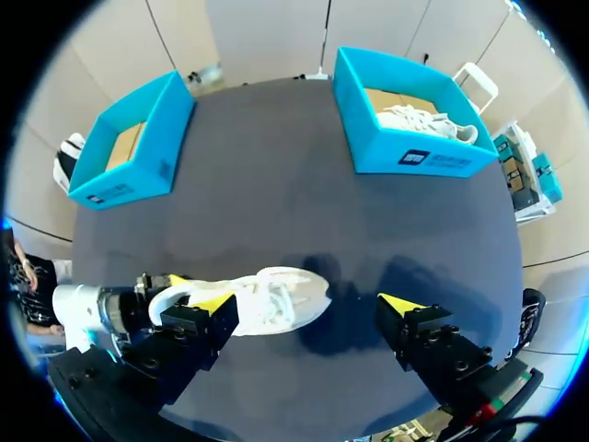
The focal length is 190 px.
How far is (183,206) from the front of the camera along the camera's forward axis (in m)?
0.35

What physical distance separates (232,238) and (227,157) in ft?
0.59

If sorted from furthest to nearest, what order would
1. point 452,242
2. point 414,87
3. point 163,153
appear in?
1. point 414,87
2. point 452,242
3. point 163,153

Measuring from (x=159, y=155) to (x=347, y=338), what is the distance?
20.45 inches

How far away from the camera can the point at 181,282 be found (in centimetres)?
27.3

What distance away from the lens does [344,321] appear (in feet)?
1.04

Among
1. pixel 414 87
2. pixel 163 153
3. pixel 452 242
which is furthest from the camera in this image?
pixel 414 87

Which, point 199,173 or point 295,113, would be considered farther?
point 295,113

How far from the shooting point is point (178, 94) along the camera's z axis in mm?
317

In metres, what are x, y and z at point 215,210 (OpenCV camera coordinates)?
(-0.180, -0.031, 0.349)

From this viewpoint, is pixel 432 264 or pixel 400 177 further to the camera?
pixel 400 177

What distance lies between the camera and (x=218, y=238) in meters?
0.34

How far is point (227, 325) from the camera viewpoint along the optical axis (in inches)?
3.60

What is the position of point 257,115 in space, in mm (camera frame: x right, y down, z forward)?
(-123, -270, 406)

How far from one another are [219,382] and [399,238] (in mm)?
477

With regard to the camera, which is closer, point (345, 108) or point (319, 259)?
point (319, 259)

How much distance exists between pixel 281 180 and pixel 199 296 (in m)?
0.26

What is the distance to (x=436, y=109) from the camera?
0.45 metres

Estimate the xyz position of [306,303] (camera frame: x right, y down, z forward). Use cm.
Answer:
(-0.2, 10.7, 25.6)

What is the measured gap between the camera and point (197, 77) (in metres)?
1.45

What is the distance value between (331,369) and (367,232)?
27.5cm

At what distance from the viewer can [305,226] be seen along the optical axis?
351 mm

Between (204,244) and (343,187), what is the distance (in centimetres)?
29.2
